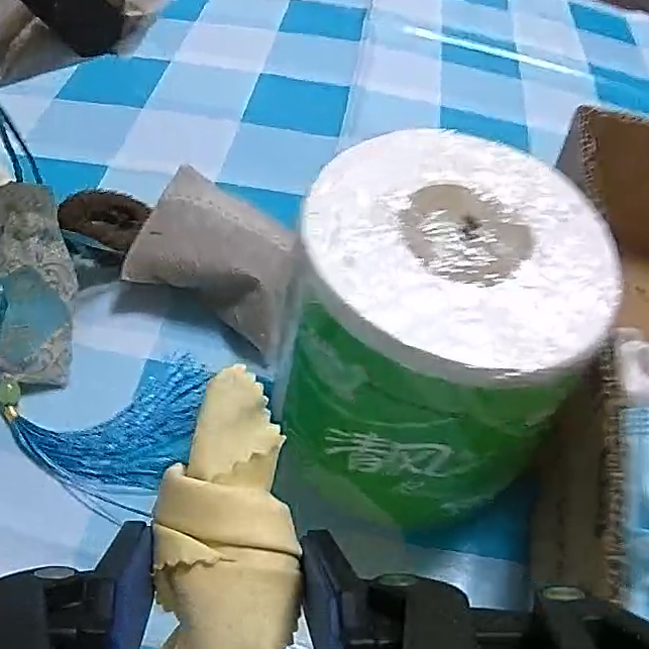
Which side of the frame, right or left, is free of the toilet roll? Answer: Left
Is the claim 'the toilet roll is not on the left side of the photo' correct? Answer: Yes
